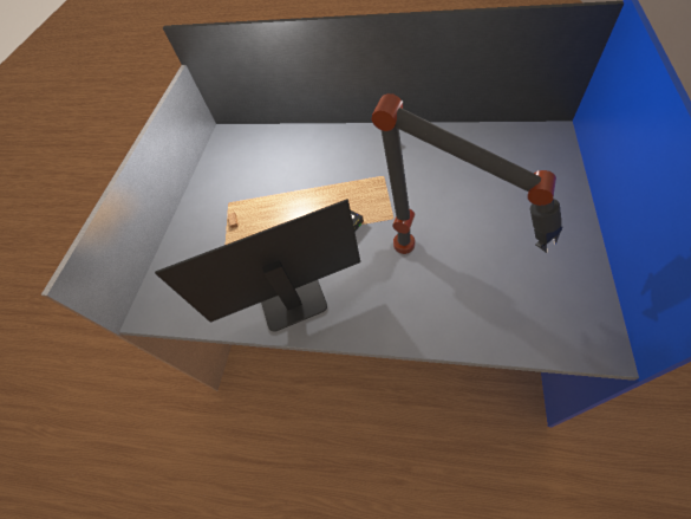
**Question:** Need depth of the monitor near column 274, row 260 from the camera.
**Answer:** 3.8 feet from the camera.

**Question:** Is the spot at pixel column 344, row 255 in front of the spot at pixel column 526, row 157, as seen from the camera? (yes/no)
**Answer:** Yes

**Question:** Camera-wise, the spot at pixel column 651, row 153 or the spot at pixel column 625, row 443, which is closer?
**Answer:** That would be the spot at pixel column 651, row 153.

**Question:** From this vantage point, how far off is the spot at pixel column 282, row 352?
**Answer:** 7.3 feet from the camera.

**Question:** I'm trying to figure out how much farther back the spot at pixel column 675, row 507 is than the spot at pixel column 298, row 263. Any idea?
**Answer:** by 1.4 feet

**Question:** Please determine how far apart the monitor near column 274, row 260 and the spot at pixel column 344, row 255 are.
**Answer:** ~0.8 feet

